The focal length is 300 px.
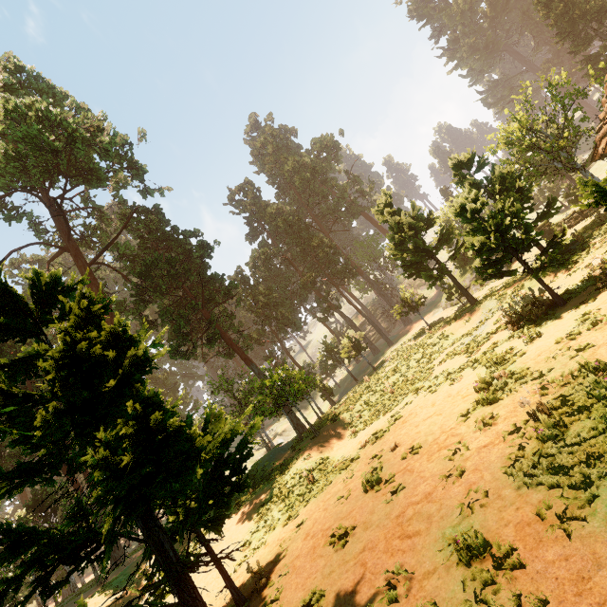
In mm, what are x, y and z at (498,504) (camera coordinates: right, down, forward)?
(3575, 3679, 5566)

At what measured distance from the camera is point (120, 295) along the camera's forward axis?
65.7 metres

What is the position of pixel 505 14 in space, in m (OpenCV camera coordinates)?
(42.38, -60.72, 63.81)

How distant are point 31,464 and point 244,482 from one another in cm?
348

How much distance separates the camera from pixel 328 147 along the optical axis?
185ft

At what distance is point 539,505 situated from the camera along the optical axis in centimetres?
495

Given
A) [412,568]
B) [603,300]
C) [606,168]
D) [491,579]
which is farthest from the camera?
[606,168]

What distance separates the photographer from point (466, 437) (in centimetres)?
843

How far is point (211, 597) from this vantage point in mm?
10977

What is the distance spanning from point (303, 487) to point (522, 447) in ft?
34.7

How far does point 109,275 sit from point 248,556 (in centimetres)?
7004

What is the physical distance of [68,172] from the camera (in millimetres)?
27469

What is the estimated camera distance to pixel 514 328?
1318cm

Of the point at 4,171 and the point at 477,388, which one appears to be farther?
the point at 4,171

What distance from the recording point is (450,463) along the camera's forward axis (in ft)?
25.6

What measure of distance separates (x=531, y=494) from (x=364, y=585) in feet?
12.1

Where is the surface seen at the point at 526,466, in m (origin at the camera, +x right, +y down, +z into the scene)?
(4.29, 3.12, 5.82)

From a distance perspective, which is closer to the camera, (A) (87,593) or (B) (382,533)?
(B) (382,533)

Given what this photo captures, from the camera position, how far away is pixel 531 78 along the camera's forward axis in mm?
79562

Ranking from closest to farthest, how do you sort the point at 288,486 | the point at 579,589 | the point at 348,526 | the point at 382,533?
the point at 579,589 < the point at 382,533 < the point at 348,526 < the point at 288,486

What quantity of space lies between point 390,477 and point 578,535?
576cm

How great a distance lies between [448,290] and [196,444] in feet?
104

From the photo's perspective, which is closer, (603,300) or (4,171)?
(603,300)
